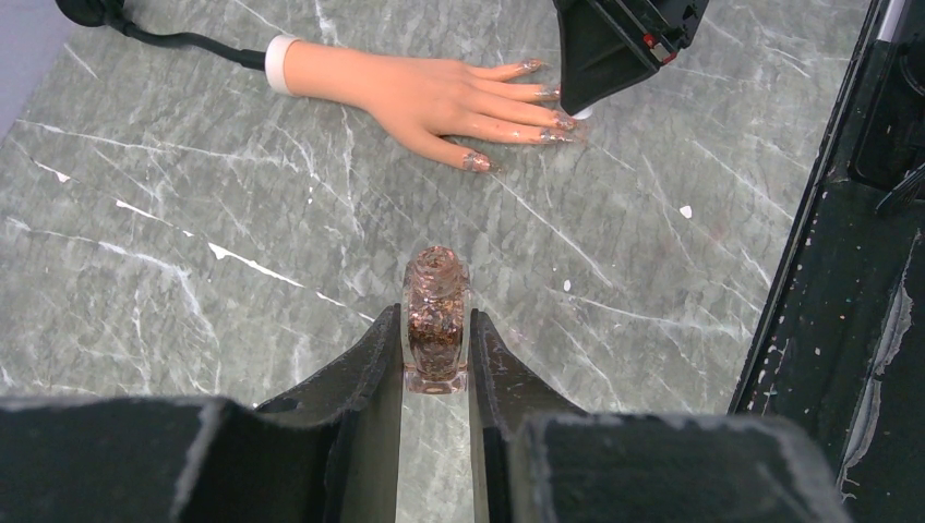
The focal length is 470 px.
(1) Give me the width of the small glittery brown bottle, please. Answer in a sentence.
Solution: It's about 0.7 inches across.
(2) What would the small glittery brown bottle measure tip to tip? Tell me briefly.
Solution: About 1.8 inches, I think.
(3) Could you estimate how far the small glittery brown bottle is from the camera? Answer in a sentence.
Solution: I'd estimate 5.2 inches.
